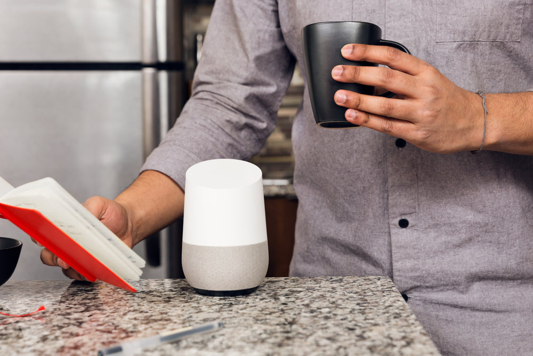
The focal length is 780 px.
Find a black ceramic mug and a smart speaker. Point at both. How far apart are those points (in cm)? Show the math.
Black ceramic mug: at (331, 56), depth ≈ 80.2 cm
Smart speaker: at (224, 227), depth ≈ 77.3 cm
Gap in the image plane ≈ 20.5 cm
Depth gap = 80.2 − 77.3 = 2.9 cm
Straight-line distance = √(gap in the image plane² + depth gap²) = √(20.5² + 2.9²) = 20.7 cm
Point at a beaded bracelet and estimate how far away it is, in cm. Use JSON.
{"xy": [484, 124], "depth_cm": 86.0}
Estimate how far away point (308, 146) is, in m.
1.13
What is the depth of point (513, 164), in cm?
101.5
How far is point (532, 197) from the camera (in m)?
1.02
